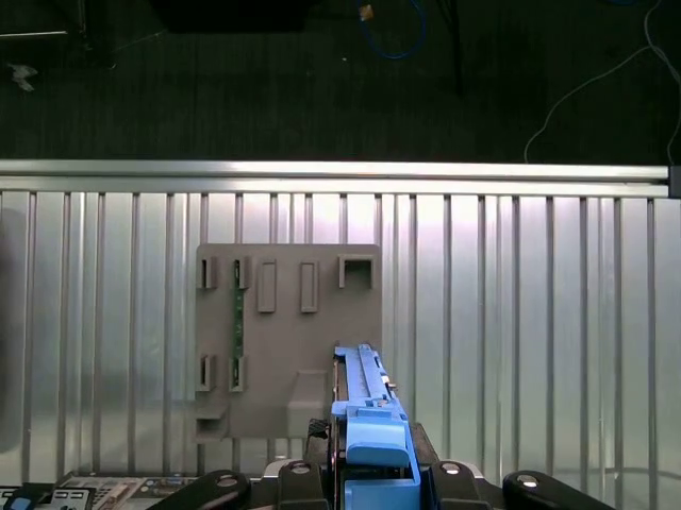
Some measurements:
What's the depth to point (79,333)?
A) 91.9 cm
B) 47.5 cm
=> B
Nearer to camera: point (416,353), or point (39,48)?
A) point (416,353)
B) point (39,48)
=> A
Report the depth value at point (223,288).
A) 46.8 cm
B) 94.0 cm
=> A
When you look at this picture and think about how far things are from the camera, which would you say is nearer, point (427,74) or point (68,249)?
A) point (68,249)
B) point (427,74)
=> A
What's the depth to point (11,301)?
A) 47.5 cm
B) 95.3 cm
=> A
